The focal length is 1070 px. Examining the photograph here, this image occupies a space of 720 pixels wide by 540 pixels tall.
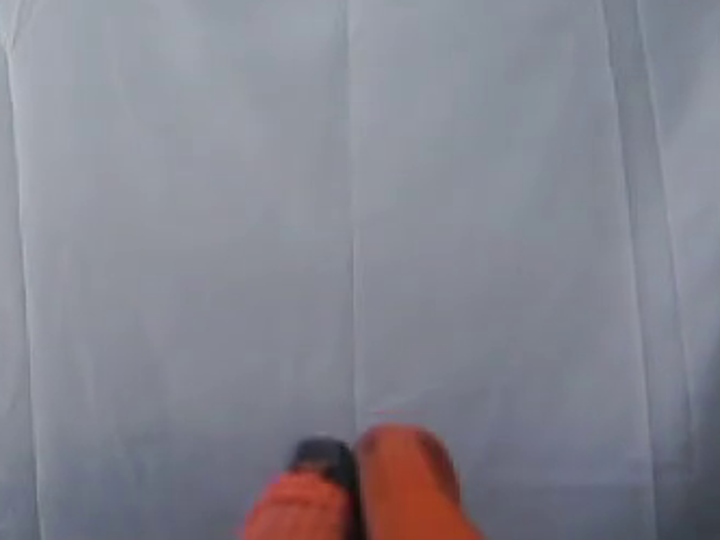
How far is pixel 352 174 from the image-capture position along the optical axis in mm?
767

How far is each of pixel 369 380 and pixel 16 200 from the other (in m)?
0.292

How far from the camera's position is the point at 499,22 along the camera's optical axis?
0.740m

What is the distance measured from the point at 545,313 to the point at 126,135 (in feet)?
1.084

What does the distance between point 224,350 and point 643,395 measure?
1.017ft

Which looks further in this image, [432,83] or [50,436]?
[50,436]

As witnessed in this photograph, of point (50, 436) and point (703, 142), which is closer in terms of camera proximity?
point (703, 142)

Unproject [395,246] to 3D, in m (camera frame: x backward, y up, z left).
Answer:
(-0.776, 0.017, -0.026)

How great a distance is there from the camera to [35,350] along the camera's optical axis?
800 mm

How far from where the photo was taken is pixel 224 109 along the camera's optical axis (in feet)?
2.498

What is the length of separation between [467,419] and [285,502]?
0.710m

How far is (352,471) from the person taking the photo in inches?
4.21

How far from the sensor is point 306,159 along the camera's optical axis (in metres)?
0.766

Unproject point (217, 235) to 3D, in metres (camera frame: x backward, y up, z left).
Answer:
(-0.780, 0.026, 0.104)

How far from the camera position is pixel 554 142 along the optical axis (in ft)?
2.482

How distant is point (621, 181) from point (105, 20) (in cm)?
38.4

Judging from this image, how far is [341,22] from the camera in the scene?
74.5cm

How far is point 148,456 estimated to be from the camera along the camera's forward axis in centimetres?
81.2

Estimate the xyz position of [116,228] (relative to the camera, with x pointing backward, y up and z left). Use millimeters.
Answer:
(-782, 30, 179)

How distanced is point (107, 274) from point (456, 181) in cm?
26.6
